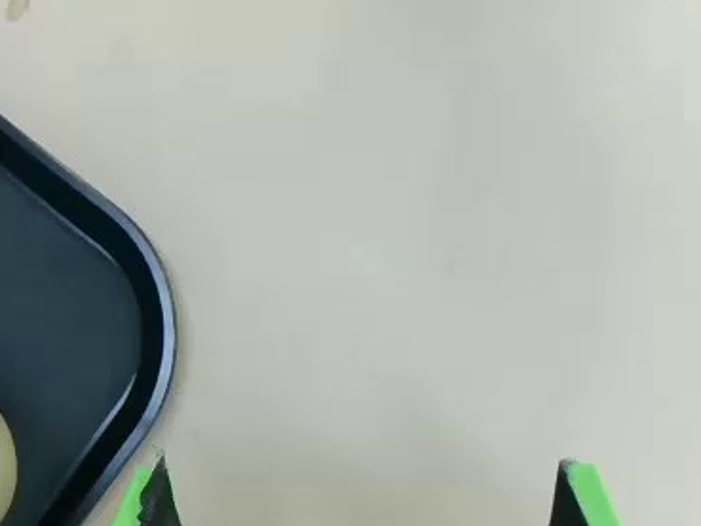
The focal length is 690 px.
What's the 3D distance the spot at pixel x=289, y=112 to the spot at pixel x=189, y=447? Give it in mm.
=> approx 134 millimetres
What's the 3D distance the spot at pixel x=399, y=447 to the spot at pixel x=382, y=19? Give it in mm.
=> approx 175 millimetres
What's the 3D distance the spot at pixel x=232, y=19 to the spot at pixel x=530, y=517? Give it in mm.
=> approx 234 millimetres
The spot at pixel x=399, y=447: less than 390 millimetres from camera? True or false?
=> true
